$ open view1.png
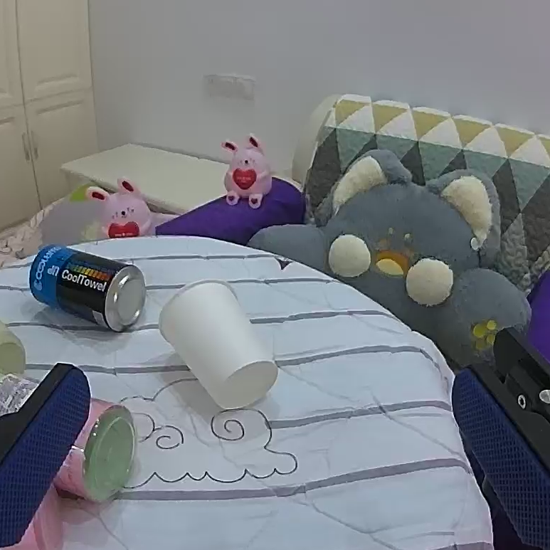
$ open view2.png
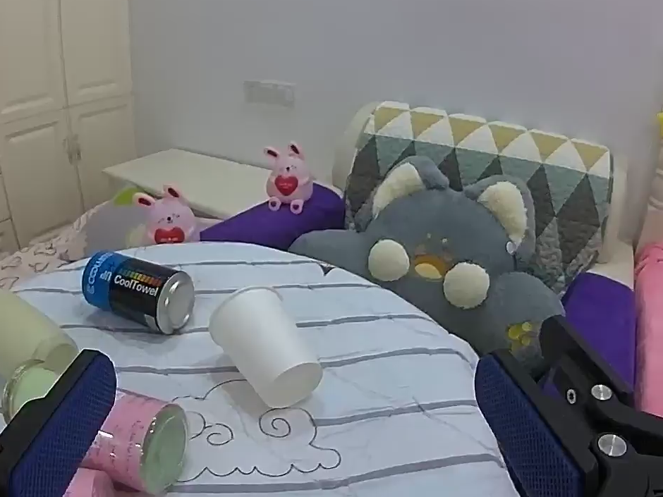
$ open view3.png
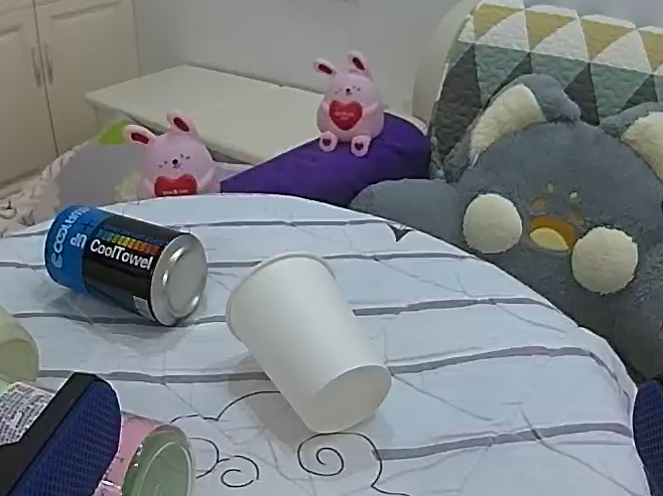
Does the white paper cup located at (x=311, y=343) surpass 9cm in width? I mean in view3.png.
No

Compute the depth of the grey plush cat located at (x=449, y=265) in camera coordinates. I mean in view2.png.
The depth is 84.5cm.

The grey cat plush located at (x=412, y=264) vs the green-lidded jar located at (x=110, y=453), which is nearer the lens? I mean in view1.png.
Going with the green-lidded jar.

